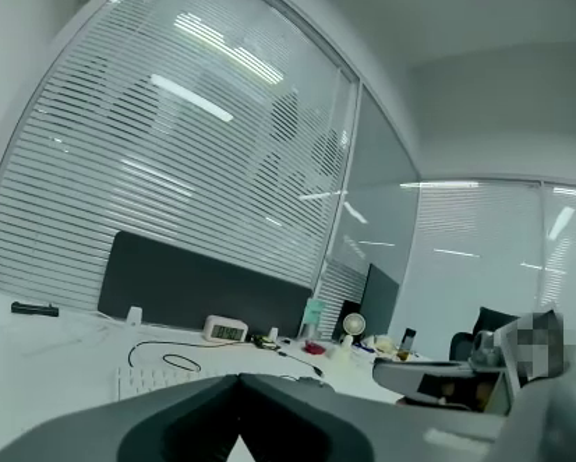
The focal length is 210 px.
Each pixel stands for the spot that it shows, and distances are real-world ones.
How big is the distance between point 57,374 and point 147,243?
37.5 centimetres

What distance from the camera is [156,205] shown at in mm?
549

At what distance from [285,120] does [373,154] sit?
2.566 ft

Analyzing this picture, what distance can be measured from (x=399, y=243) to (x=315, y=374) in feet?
5.037

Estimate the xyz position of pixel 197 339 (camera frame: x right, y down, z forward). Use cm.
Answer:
(-25.9, 31.6, 51.8)

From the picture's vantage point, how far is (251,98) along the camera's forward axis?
0.796 m

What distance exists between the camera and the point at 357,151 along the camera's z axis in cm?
129.8

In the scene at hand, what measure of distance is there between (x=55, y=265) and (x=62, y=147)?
325 mm

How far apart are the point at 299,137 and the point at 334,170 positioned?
0.278 m

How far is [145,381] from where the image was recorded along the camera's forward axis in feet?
0.743

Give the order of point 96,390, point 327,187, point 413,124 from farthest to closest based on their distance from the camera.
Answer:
point 413,124 → point 327,187 → point 96,390

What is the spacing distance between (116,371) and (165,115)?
2.303 feet

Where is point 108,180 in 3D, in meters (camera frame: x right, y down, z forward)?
(-0.476, -0.163, 0.451)

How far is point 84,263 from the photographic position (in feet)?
1.289

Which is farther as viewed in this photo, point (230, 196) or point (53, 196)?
point (230, 196)

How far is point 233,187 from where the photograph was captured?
0.733 meters

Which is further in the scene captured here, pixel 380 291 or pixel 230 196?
pixel 380 291

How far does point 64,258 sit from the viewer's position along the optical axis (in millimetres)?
358

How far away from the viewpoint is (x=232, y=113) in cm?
73.6

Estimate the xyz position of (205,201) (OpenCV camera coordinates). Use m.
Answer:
(-0.264, -0.103, 0.659)

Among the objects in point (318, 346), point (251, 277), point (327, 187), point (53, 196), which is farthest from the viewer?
point (327, 187)

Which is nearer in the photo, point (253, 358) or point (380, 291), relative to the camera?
point (253, 358)

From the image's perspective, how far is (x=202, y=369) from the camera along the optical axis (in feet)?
1.246
